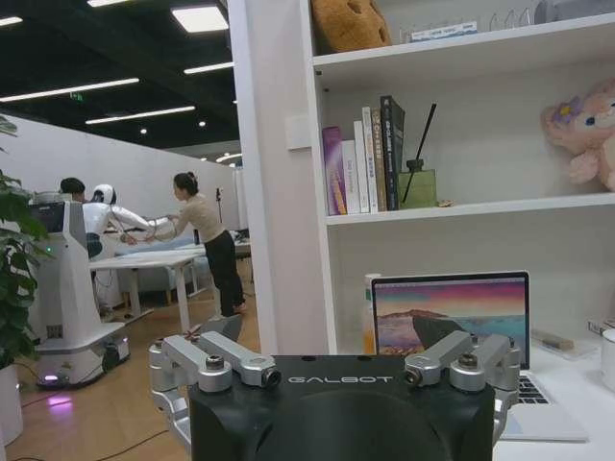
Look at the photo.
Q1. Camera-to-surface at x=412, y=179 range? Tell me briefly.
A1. About 914 mm.

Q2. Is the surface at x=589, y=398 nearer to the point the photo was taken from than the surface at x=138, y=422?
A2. Yes

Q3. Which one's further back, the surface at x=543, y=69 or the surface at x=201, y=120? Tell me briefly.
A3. The surface at x=201, y=120, by depth.

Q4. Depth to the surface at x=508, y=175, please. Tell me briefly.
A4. Around 993 mm.

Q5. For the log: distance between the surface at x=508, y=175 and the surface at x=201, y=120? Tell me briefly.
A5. Just about 6095 mm.

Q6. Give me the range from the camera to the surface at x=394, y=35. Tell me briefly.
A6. Somewhere near 1017 mm.

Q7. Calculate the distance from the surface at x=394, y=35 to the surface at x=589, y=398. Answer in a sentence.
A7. I'd say 936 mm.

